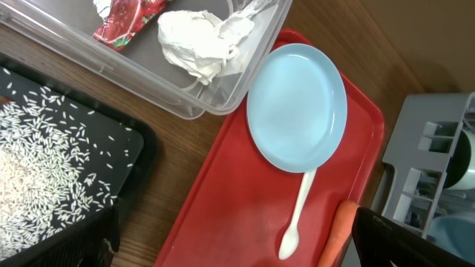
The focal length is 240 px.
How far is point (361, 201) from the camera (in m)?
0.451
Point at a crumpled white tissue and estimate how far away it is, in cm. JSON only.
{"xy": [197, 41], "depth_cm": 24.0}
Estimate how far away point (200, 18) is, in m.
0.243
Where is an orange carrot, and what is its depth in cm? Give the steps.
Location: (338, 230)
Opposite edges: (330, 232), (347, 238)
Apparent size = √((347 - 330)² + (238 - 232)²) = 18 px
Actual size ≈ 2.9 cm
Distance = focal length · actual size / apparent size = 240 · 2.9 / 18 = 38.7 cm
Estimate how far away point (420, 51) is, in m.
0.458
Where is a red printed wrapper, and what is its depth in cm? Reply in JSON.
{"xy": [127, 18], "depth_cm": 24.3}
